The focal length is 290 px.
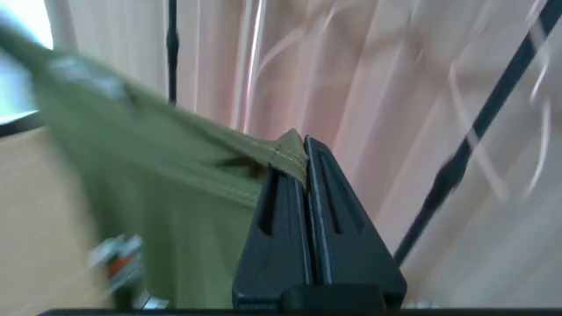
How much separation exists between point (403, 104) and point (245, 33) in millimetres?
454

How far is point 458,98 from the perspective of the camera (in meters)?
0.609

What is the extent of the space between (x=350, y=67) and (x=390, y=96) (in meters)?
0.117

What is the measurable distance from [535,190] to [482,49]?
1.110 ft

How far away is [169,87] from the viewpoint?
1.020m

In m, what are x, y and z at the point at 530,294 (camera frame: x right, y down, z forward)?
(0.655, 0.353, 0.739)

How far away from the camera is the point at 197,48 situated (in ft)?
2.820

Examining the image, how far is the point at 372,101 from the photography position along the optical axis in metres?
0.710

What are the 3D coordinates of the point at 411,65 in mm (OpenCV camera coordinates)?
(293, -208, 631)

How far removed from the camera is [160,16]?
0.881 meters

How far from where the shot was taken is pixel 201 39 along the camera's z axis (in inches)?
32.82

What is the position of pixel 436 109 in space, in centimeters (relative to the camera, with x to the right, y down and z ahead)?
(35.5, -11.2, 64.1)

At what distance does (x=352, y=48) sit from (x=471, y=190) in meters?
0.444

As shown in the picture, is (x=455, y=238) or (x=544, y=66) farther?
(x=455, y=238)

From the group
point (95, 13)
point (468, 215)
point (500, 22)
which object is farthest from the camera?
point (95, 13)

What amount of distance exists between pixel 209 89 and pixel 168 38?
0.706 ft

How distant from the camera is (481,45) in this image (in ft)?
1.796

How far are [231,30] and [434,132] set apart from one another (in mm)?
581

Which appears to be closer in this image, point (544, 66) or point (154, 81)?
point (544, 66)

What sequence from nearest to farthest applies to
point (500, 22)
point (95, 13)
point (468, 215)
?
point (500, 22)
point (468, 215)
point (95, 13)

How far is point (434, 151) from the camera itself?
0.686m

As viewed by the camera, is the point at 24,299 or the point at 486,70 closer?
the point at 486,70

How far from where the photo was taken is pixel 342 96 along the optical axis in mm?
729
